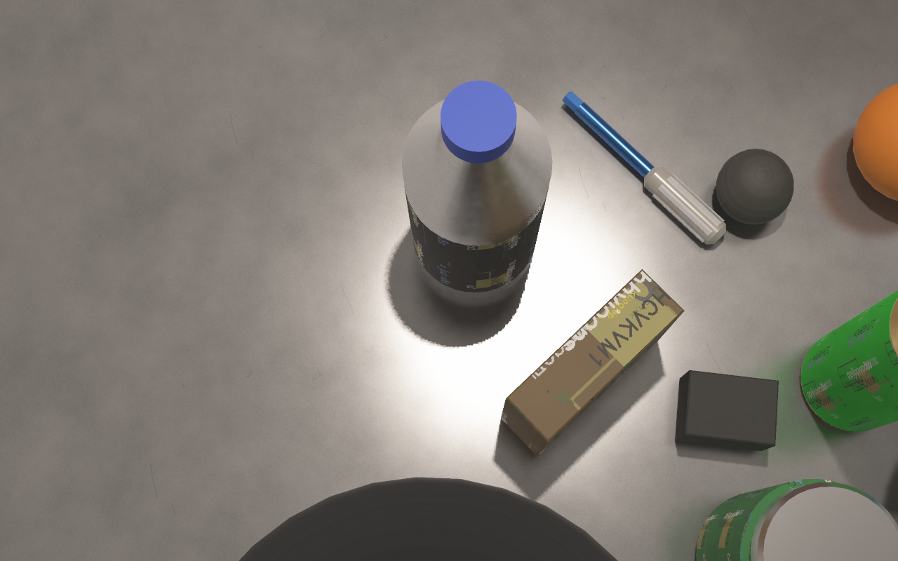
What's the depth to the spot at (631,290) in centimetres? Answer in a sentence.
Seen from the camera, the spot at (631,290) lies at a depth of 52.2 centimetres.
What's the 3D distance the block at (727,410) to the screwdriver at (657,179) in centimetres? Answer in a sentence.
Measured in 3D, the distance from the block at (727,410) to the screwdriver at (657,179) is 12.9 centimetres.
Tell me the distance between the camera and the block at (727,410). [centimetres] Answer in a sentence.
The block at (727,410) lies at roughly 55.4 centimetres from the camera.
